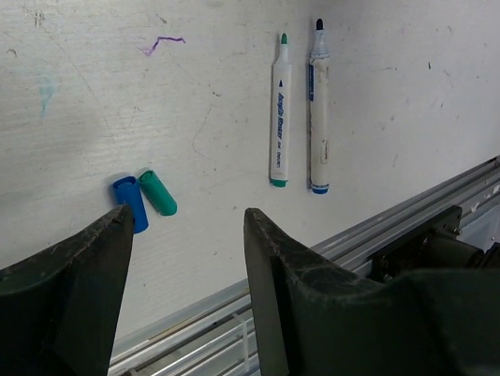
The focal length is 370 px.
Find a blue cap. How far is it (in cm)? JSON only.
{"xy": [126, 188], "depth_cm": 20.8}
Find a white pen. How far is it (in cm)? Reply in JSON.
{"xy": [320, 55], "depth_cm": 26.7}
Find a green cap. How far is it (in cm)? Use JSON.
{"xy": [157, 194], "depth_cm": 22.3}
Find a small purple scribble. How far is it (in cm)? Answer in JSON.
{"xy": [147, 52], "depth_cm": 20.6}
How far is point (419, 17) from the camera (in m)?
0.34
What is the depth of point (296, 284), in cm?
7.1
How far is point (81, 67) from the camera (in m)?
0.19
